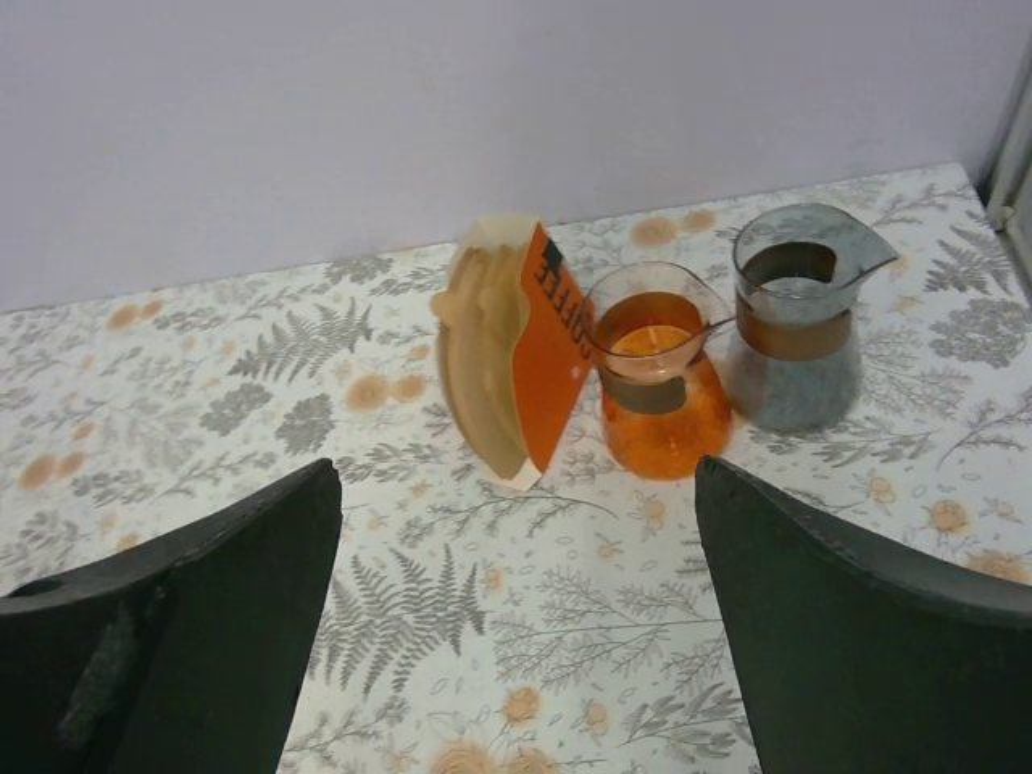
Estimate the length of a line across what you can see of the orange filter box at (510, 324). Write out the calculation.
True size ≈ 19.1 cm
Edges: (499, 217), (529, 488)
Size in pixels = √((529 - 499)² + (488 - 217)²) = 273 px
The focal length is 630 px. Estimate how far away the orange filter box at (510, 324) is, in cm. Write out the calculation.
Depth = focal length · true size / size in pixels = 630 · 19.1 / 273 = 44.1 cm
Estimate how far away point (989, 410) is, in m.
0.394
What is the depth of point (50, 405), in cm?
67.3
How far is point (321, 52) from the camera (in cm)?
49.2
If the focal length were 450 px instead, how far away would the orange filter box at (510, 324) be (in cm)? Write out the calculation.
Depth = focal length · true size / size in pixels = 450 · 19.1 / 273 = 31.5 cm
